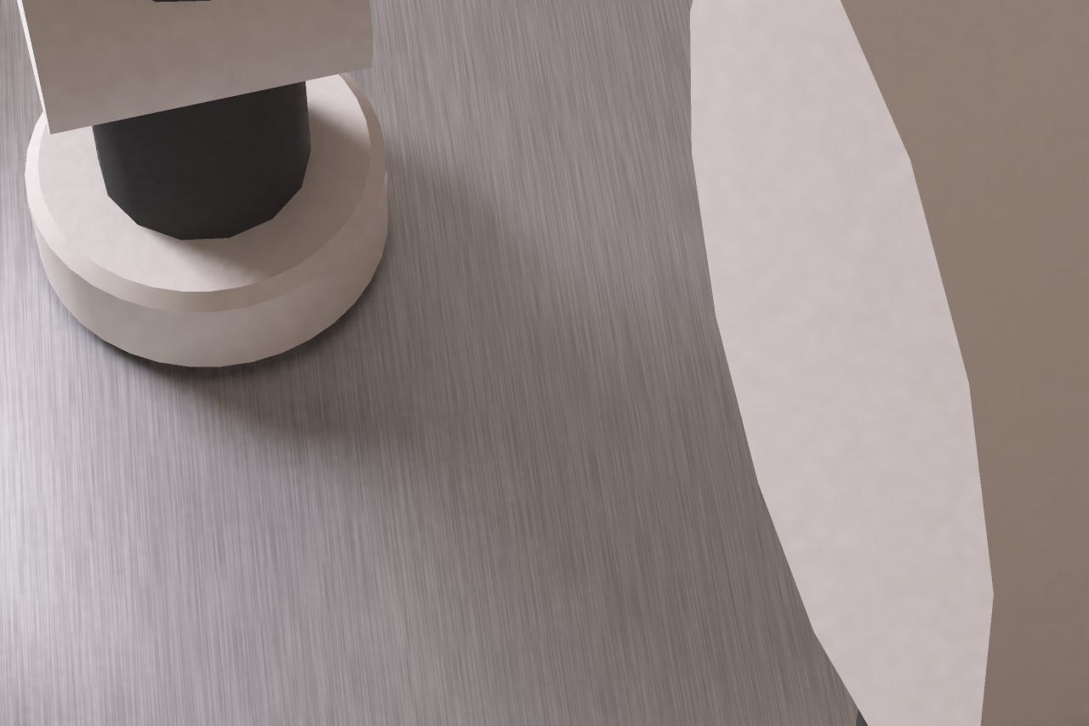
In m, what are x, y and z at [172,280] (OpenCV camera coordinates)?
(-0.099, -0.022, 0.767)

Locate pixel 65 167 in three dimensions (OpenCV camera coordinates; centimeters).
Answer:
(-13.0, -5.3, 78.6)

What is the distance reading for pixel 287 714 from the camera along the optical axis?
0.739m

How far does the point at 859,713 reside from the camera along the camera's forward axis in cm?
26.9

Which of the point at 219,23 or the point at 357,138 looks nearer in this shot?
the point at 219,23

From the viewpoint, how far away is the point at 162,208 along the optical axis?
765 millimetres

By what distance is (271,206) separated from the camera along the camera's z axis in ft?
2.539

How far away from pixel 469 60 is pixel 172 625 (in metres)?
0.201

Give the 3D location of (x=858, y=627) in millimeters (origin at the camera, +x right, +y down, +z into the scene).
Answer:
(28, 23, 254)

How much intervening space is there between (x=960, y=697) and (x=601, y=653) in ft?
1.721

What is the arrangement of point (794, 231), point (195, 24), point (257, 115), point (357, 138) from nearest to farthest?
1. point (794, 231)
2. point (195, 24)
3. point (257, 115)
4. point (357, 138)

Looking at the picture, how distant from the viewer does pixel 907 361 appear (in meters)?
0.221

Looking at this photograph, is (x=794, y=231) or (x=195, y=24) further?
(x=195, y=24)

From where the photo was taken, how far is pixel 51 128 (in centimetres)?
70.7

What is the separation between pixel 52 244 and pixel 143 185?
1.39 inches

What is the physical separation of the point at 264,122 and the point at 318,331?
0.075 meters

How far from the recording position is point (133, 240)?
774 millimetres

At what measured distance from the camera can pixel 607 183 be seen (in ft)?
2.724

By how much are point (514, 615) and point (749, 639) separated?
0.202ft

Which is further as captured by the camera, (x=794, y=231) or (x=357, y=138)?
(x=357, y=138)

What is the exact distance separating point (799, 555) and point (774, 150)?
0.143ft

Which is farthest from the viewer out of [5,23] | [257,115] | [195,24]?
[5,23]

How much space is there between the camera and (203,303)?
76.6cm
